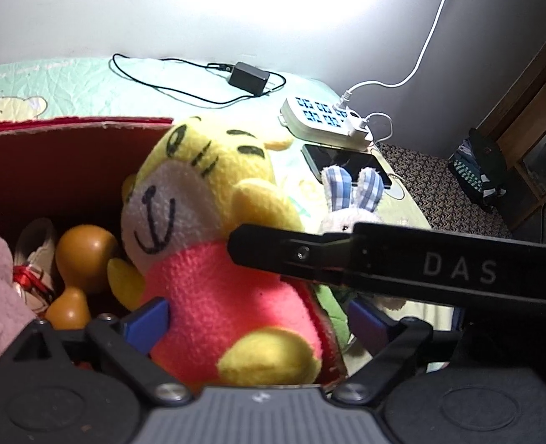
distance between the spot at (491,345) and the red cardboard box @ (45,126):
25 cm
yellow tiger plush position in the image:
(220,241)
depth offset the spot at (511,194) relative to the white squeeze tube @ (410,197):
not visible
the spot at (298,89) to the wooden gourd @ (83,257) straight line:
54 cm
